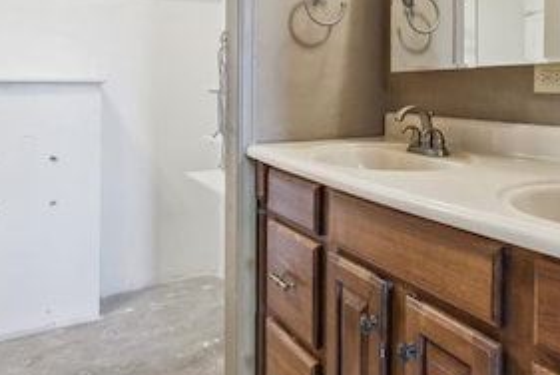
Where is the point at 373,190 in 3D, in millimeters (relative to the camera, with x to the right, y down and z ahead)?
(182, 4, 958)

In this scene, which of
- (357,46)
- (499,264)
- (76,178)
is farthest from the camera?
(76,178)

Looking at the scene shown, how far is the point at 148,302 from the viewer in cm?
292

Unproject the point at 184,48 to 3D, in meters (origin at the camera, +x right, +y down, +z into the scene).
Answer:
(-0.51, -0.80, 2.99)

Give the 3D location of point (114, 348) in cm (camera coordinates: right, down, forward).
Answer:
(-62, 62, 247)

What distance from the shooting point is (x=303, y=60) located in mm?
1701

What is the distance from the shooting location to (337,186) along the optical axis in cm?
111

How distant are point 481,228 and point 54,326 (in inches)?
94.2

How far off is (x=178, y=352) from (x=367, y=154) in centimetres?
129

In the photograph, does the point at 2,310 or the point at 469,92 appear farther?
the point at 2,310

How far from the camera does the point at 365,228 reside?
1.04 meters

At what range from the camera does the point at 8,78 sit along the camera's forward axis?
2488 millimetres

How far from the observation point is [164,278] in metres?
3.16

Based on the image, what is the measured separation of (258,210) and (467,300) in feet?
3.11

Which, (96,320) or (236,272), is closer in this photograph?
(236,272)

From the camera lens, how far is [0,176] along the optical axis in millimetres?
2553

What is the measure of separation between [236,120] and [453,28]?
742mm

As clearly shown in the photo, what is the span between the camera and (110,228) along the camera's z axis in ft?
9.84

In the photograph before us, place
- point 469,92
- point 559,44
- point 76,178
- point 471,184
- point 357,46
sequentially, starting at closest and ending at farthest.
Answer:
point 471,184, point 559,44, point 469,92, point 357,46, point 76,178

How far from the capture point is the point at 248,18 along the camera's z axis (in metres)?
1.60

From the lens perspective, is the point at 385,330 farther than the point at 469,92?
No

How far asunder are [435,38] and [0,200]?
1999 millimetres

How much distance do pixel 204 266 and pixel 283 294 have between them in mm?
1834
